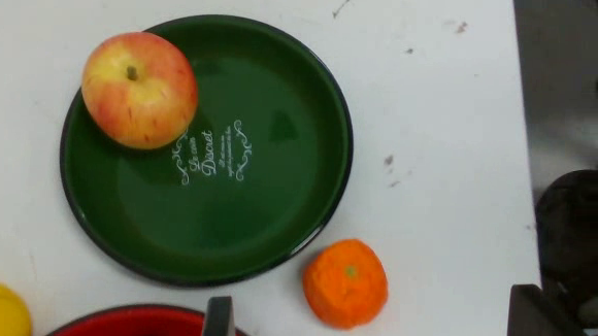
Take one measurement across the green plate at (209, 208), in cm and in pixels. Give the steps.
Real size ≈ 22.0 cm
Opposite edges: (102, 249), (315, 58)
Size in the image = sqrt((315 - 102)^2 + (249 - 58)^2) = 286 px
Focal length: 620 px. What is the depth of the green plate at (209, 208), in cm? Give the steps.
Distance from the camera = focal length * real size / size in the image = 620 * 22.0 / 286 = 47.7 cm
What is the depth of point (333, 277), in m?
0.421
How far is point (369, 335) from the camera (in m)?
0.453
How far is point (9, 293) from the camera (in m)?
0.440
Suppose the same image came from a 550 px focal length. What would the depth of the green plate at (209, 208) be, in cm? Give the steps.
Distance from the camera = focal length * real size / size in the image = 550 * 22.0 / 286 = 42.3 cm
